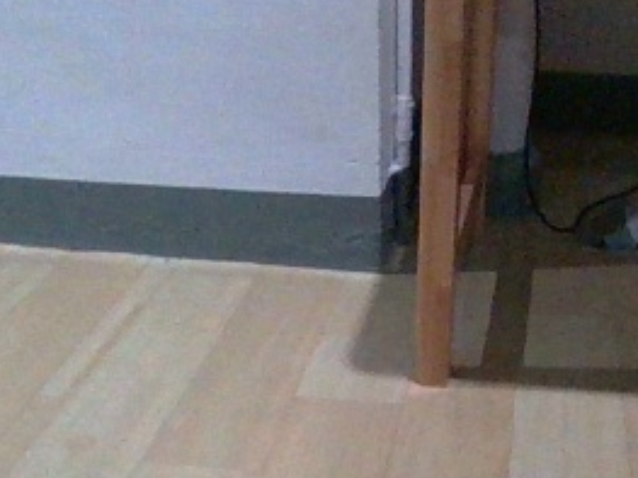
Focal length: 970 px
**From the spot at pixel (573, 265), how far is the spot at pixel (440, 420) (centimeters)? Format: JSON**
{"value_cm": 44.9}

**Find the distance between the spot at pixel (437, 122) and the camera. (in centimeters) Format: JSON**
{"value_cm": 92.1}

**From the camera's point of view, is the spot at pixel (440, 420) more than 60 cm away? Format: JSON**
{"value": true}

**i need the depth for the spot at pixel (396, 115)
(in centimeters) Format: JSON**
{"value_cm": 115.6}

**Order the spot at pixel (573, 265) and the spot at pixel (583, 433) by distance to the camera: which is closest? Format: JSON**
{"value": "spot at pixel (583, 433)"}

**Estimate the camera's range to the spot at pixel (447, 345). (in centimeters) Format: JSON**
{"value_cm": 103.1}

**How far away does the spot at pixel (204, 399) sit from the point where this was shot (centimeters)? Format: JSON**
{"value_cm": 106.6}

